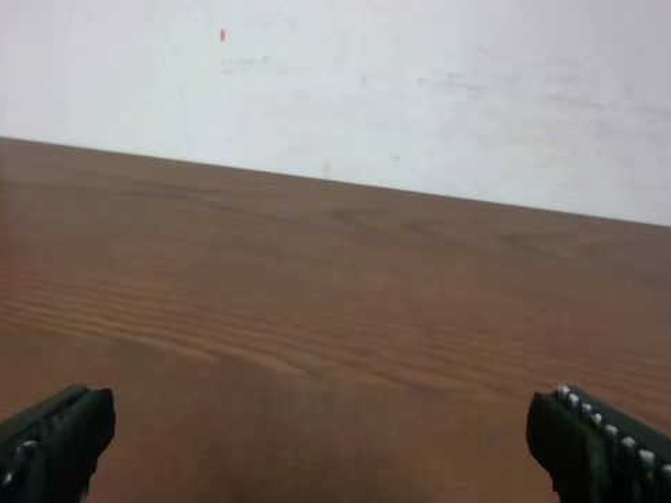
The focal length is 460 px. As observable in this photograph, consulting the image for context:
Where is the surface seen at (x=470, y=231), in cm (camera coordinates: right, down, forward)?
(15.7, -2.4, 53.3)

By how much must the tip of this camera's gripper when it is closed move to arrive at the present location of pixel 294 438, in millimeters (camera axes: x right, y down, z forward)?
(-22, 80, 182)

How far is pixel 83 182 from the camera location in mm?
538

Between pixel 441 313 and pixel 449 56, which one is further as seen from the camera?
pixel 449 56

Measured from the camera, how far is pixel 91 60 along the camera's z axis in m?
0.566

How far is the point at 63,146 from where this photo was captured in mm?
627

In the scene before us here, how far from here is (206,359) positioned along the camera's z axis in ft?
1.056

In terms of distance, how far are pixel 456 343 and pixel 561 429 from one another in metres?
0.285

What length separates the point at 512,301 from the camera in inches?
16.66

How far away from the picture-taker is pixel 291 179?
1.987 ft

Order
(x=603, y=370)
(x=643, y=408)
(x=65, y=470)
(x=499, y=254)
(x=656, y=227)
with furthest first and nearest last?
1. (x=656, y=227)
2. (x=499, y=254)
3. (x=603, y=370)
4. (x=643, y=408)
5. (x=65, y=470)

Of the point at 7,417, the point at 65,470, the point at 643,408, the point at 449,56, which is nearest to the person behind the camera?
the point at 65,470

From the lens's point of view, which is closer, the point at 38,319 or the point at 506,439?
the point at 506,439

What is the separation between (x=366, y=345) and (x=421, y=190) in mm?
320

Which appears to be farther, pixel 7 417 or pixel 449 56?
pixel 449 56

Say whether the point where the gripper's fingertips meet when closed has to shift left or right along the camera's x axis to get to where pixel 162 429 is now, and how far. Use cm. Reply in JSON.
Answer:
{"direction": "left", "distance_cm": 10.1}

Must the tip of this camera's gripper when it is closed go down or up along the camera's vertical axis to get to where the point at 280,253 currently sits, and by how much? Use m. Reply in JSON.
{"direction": "up", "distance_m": 0.032}

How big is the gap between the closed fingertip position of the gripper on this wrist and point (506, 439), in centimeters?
24.4

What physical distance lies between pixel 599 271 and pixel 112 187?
555 millimetres

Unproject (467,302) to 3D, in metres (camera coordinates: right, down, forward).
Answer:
(0.119, 0.046, 0.413)

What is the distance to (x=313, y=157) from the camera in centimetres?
60.5

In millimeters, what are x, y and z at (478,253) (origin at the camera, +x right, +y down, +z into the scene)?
(154, 2, 493)

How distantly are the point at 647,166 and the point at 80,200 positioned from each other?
0.685 m

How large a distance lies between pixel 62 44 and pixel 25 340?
0.423 m

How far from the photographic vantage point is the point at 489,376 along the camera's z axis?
1.113ft

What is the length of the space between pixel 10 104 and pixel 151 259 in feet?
1.281

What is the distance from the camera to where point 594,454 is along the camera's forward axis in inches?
3.05
